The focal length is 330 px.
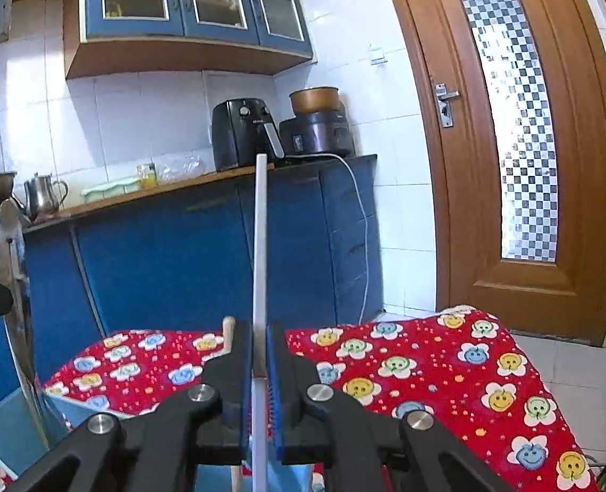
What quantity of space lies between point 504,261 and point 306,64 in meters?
1.312

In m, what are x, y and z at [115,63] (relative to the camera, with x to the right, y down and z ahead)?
(-0.665, -0.684, 0.915)

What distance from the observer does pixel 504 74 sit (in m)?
0.950

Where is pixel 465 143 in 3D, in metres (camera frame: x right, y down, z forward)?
(0.666, -0.402, 1.150)

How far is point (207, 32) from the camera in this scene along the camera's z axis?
0.979 metres

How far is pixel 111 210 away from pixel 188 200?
0.206 metres

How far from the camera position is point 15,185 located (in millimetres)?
774

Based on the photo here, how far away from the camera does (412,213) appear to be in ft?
4.607

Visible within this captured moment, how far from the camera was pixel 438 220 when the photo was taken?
52.06 inches

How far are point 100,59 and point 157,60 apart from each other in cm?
25.3

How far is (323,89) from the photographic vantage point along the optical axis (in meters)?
1.292

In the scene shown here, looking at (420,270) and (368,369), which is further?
(420,270)

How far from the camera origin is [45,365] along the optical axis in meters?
0.515

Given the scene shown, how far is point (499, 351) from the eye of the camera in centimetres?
29.4

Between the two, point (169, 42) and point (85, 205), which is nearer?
point (85, 205)

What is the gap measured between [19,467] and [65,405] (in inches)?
2.60

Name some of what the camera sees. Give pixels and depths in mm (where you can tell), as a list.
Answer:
- blue bin [10,435]: 115 mm
- white chopstick [259,250]
- wooden chopstick [227,340]

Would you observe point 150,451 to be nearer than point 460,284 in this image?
Yes
